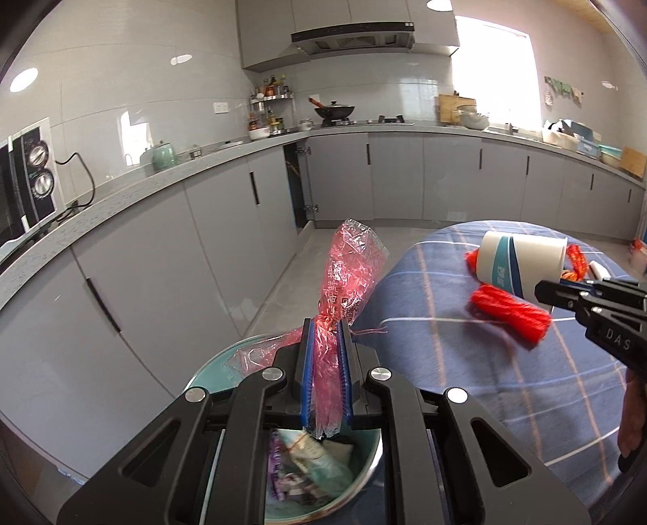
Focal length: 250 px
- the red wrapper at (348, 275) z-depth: 151 millimeters
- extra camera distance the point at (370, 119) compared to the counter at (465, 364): 1704 millimeters
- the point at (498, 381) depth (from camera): 174 millimeters
